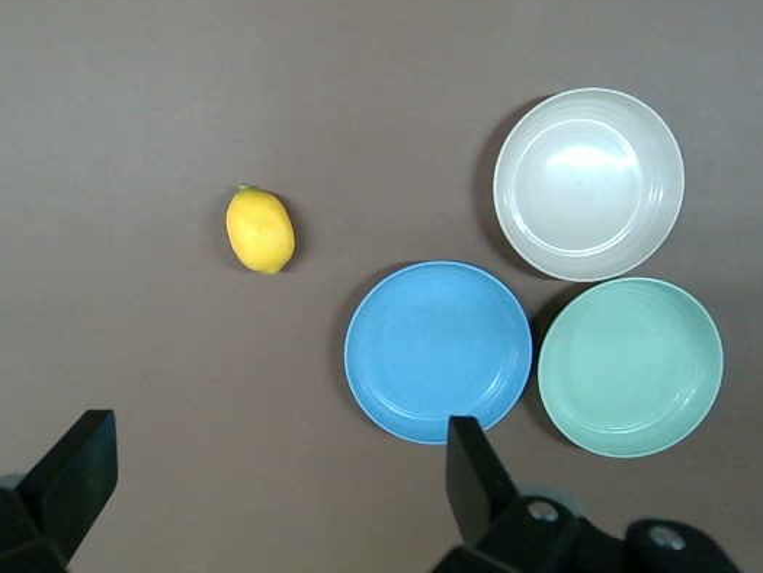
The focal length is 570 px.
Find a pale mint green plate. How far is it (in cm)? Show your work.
Position in the image: (631, 355)
Endpoints: (539, 367), (723, 367)
Size in pixels = 723 - 539 = 184 px
Physical size ≈ 19.3 cm
Depth = focal length * physical size / size in pixels = 570 * 19.3 / 184 = 59.8 cm
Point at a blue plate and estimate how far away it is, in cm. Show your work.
Position in the image: (438, 339)
Endpoints: (346, 352), (531, 352)
Size in pixels = 531 - 346 = 185 px
Physical size ≈ 19.5 cm
Depth = focal length * physical size / size in pixels = 570 * 19.5 / 185 = 60.1 cm
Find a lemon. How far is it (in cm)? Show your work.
Position in the image: (260, 231)
Endpoints: (247, 186), (272, 272)
Size in pixels = sqrt((272 - 247)^2 + (272 - 186)^2) = 90 px
Physical size ≈ 9.0 cm
Depth = focal length * physical size / size in pixels = 570 * 9.0 / 90 = 57.0 cm
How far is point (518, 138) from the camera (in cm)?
57.5
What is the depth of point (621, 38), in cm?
58.4
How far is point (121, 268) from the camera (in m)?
0.606
